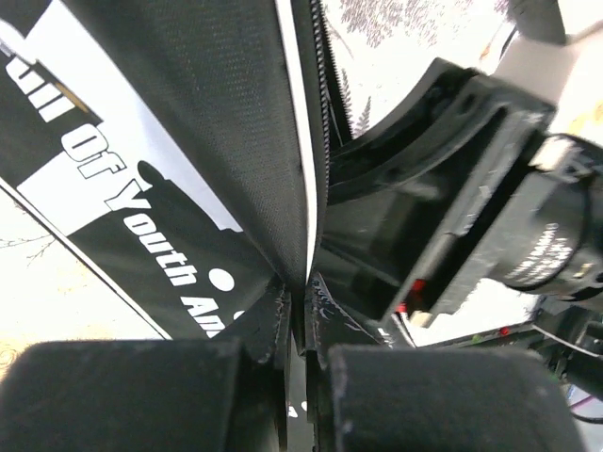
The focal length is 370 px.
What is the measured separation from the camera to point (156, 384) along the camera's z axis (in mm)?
32

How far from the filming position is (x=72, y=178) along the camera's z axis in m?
0.17

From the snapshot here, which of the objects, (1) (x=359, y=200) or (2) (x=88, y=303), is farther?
(2) (x=88, y=303)

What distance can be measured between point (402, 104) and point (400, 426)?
6.13 inches

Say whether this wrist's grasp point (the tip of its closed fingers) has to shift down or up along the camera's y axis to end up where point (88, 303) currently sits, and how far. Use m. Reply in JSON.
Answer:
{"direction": "down", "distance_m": 0.024}

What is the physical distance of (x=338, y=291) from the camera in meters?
0.17

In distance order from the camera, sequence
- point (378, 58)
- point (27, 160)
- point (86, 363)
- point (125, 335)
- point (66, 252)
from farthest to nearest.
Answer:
1. point (378, 58)
2. point (125, 335)
3. point (66, 252)
4. point (27, 160)
5. point (86, 363)

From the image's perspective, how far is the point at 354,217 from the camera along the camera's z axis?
5.89 inches

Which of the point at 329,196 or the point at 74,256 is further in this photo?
the point at 74,256

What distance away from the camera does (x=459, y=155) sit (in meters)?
0.12

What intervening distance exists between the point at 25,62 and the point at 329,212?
0.458 ft

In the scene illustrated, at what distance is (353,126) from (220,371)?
9.42 inches

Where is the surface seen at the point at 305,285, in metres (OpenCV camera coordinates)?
(0.001, 0.019, 0.123)

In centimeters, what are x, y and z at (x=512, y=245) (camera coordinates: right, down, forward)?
(7.8, 0.6, 13.6)

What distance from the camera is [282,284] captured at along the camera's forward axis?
0.12 m

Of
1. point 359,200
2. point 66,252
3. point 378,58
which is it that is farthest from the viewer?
point 378,58

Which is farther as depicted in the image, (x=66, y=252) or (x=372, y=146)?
(x=66, y=252)

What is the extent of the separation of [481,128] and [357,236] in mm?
62

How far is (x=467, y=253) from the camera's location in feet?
0.44

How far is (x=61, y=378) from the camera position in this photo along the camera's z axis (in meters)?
0.03

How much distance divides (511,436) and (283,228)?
9.8cm

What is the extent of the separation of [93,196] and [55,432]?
0.574 ft

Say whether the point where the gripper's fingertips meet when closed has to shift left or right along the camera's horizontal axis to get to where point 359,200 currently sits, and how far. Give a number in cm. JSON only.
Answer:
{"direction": "right", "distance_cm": 2.4}

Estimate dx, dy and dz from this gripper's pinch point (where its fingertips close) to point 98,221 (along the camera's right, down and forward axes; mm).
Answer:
(-103, -23, 38)

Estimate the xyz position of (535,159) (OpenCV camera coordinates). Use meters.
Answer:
(0.070, -0.021, 0.109)

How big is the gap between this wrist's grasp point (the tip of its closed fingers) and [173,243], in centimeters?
8.0

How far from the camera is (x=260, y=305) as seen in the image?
0.337 feet
